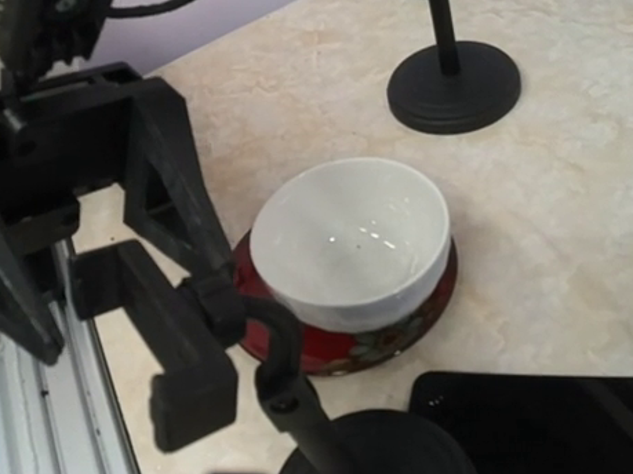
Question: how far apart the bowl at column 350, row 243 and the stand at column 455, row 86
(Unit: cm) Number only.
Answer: 18.6

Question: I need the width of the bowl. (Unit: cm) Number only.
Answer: 11.9

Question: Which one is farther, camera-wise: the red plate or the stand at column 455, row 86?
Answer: stand

